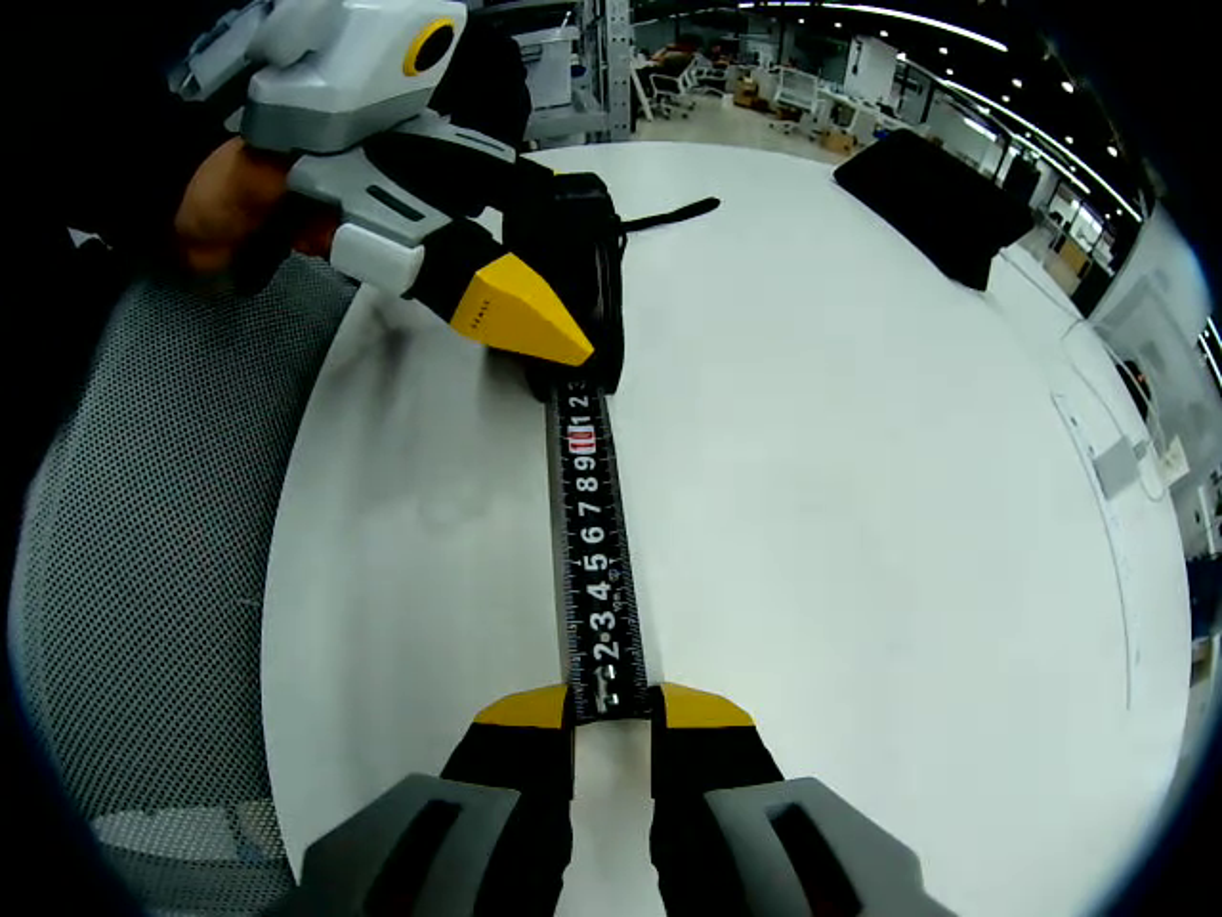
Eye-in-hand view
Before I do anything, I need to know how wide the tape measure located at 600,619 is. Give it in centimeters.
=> 2.2 centimeters
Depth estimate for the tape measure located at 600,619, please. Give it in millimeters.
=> 114 millimeters
